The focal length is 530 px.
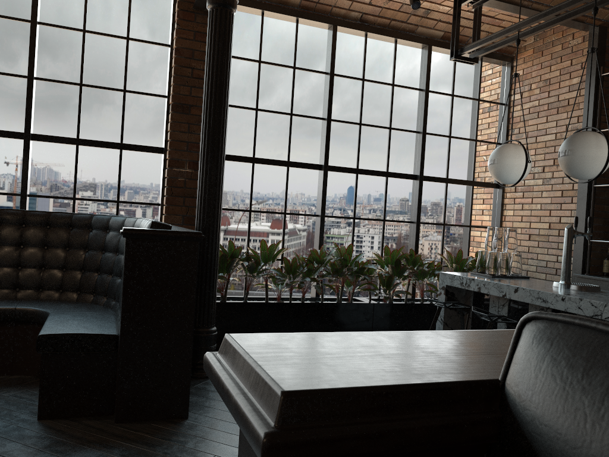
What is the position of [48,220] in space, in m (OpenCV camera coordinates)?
(-2.13, -0.07, 4.39)

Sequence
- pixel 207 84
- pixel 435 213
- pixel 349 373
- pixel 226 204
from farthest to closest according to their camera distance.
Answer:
pixel 435 213
pixel 226 204
pixel 207 84
pixel 349 373

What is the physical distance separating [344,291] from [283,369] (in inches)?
213

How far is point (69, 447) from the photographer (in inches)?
109

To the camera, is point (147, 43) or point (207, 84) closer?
point (207, 84)

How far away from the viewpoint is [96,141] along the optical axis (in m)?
5.02

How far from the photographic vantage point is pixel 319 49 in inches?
229

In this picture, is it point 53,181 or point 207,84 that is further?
point 53,181

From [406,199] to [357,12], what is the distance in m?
2.17

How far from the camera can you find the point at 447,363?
1.35ft

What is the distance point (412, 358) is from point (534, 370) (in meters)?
0.11

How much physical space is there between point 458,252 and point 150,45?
3988 millimetres

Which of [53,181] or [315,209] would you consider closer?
[53,181]

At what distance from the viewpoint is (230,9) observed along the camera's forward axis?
4.13 m

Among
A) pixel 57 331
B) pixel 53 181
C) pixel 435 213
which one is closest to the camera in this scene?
pixel 57 331

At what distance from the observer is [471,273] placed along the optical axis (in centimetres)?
457

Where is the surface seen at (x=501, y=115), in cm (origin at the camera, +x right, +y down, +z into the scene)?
(250, -143, 671)

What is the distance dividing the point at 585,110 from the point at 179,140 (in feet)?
13.9

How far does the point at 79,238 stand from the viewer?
4.36m

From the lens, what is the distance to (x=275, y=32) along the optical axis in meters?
5.62

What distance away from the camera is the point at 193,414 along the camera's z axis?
131 inches

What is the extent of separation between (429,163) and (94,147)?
3749 millimetres

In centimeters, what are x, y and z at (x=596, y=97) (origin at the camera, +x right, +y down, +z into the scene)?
(304, -136, 550)
